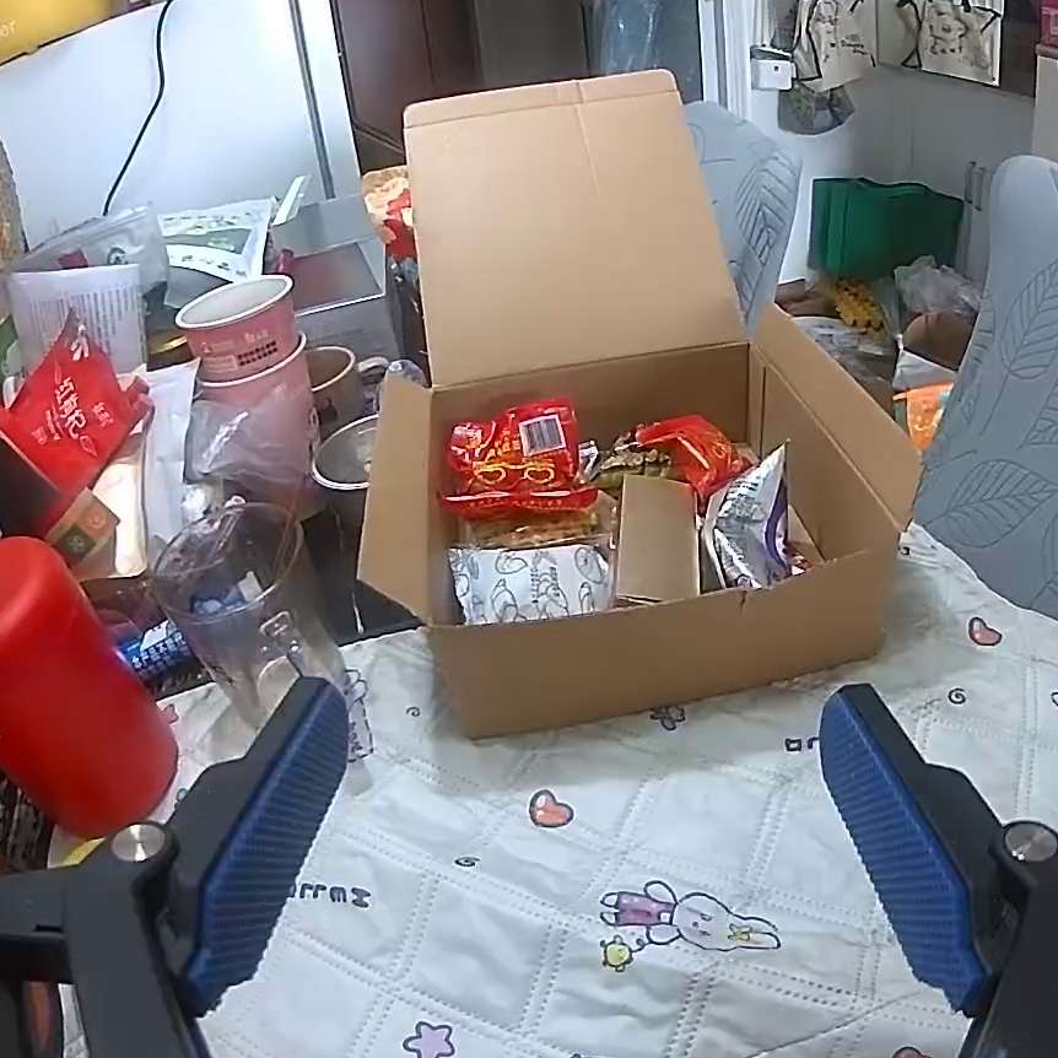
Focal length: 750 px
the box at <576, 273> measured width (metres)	0.276
